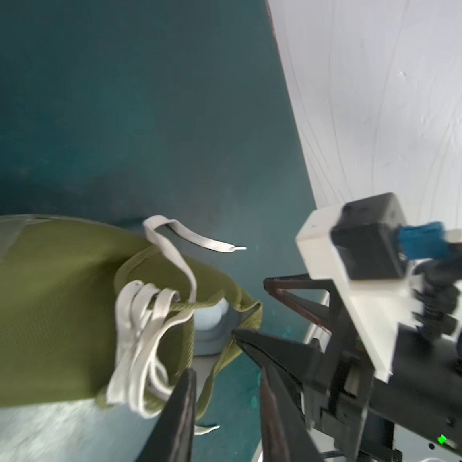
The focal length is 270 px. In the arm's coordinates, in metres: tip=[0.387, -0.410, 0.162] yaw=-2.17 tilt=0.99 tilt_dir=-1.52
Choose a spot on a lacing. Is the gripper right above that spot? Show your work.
Lacing: at (146, 310)
Spot straight below the gripper: (119, 342)
Gap right in the picture ~ 0.011 m
Gap up in the picture ~ 0.015 m
Picture right, in the arm's axes = (cos(yaw), sin(yaw)) = (cos(-2.17), sin(-2.17)) = (-0.564, -0.826)
Picture up, in the arm's axes = (-sin(yaw), cos(yaw)) = (0.826, -0.564)
Move = gap right * picture right + gap up * picture up = 0.011 * (-0.564, -0.826) + 0.015 * (0.826, -0.564) = (0.006, -0.018) m
New position = tip + move = (0.387, -0.410) + (0.006, -0.018) = (0.393, -0.428) m
Distance to move = sqrt(0.006**2 + (-0.018)**2) = 0.019 m
Lined up (within 0.02 m)? 0.019 < 0.02, so yes
